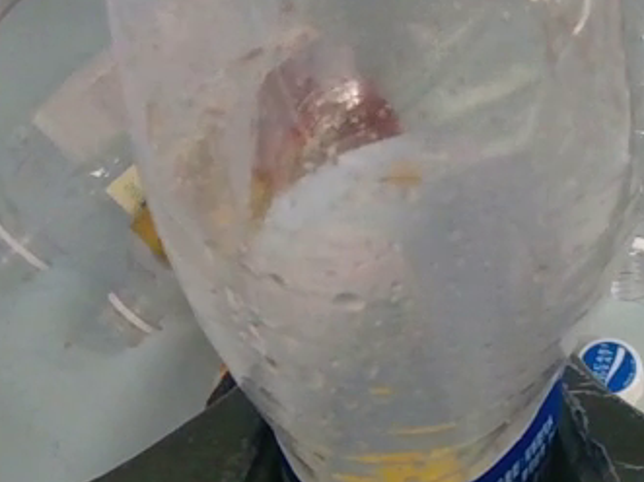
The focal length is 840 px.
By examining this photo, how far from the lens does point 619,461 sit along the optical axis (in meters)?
0.08

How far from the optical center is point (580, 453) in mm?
85

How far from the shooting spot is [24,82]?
61.7 cm

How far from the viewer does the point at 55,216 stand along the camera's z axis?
0.46 m

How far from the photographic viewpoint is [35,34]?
64.1 centimetres

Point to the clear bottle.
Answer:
[372, 144]

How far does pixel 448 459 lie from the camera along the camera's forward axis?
0.07 metres

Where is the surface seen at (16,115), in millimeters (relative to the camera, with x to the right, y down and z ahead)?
(-204, -85, 602)

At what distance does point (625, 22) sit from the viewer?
1.497ft

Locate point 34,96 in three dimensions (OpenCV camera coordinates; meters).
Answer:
(-0.193, -0.099, 0.604)

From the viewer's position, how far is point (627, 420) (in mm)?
93
